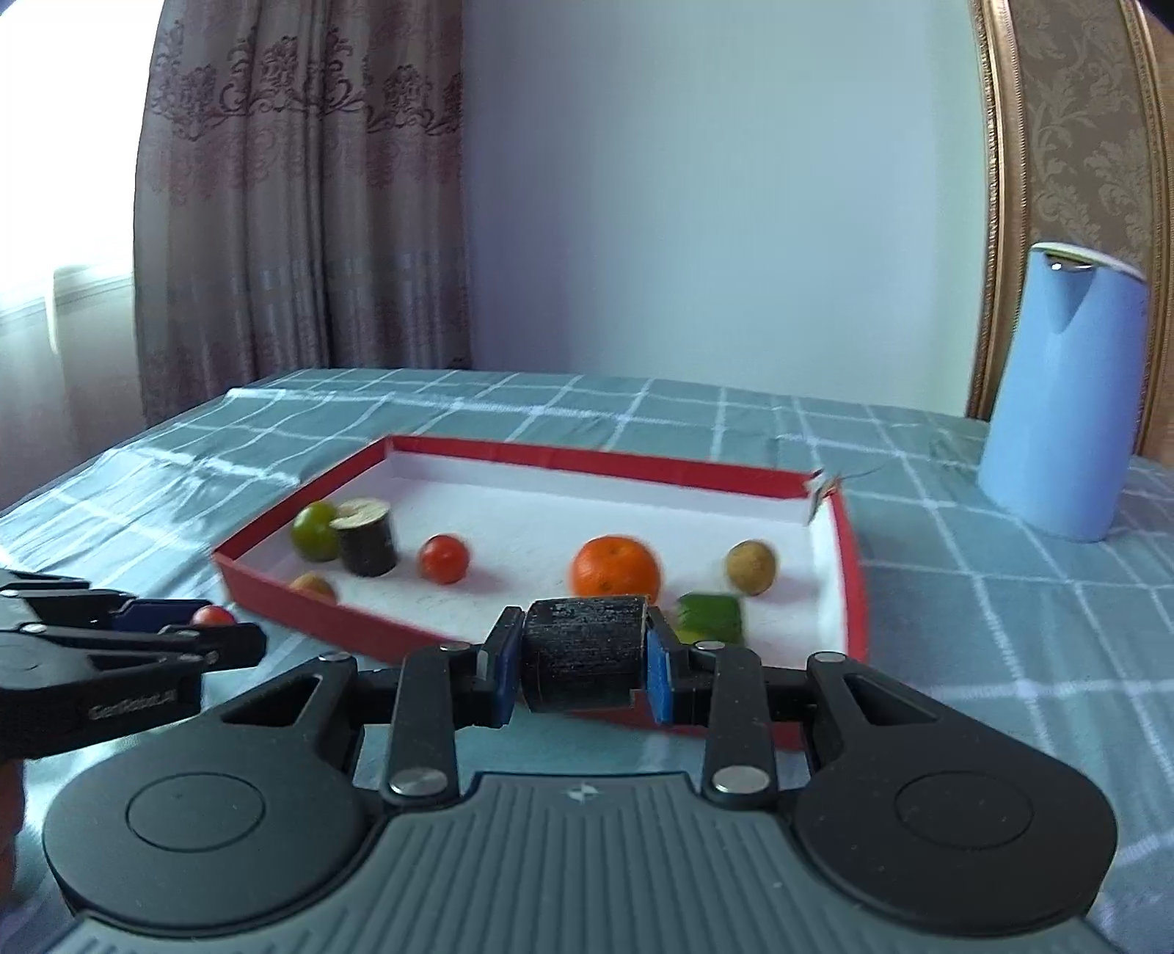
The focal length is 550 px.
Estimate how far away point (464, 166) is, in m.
1.261
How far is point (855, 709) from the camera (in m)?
0.068
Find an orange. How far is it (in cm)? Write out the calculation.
Pixel: (609, 564)
Edges: (571, 564), (660, 571)
Apparent size = sqrt((660 - 571)^2 + (571 - 564)^2) = 89 px
True size ≈ 4.4 cm
Distance from the camera = focal length * true size / apparent size = 550 * 4.4 / 89 = 27.2 cm
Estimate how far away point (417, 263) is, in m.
1.275
